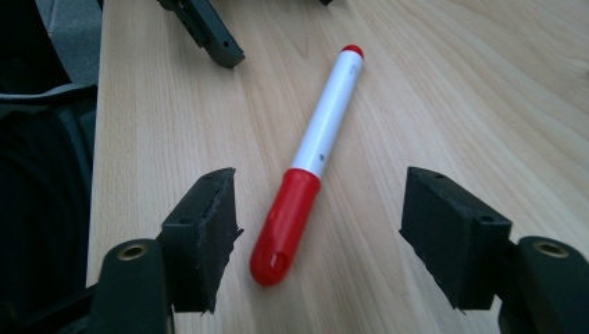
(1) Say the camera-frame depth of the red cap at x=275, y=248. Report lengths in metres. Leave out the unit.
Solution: 0.114
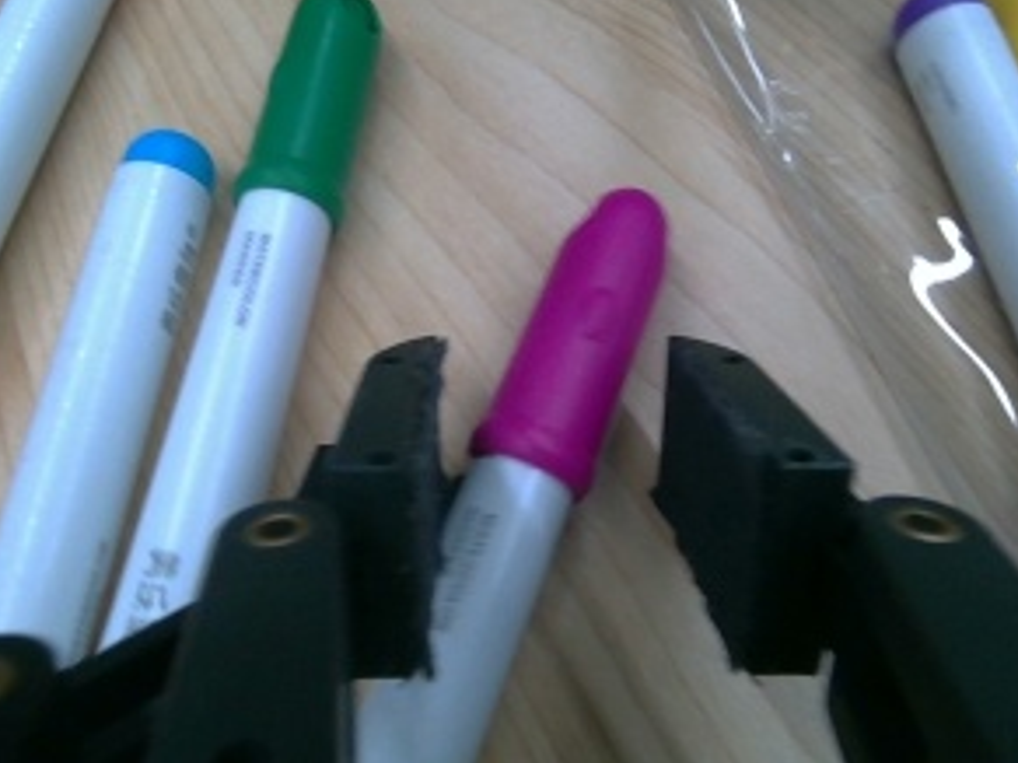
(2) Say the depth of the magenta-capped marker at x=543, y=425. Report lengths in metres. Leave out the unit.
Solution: 0.102
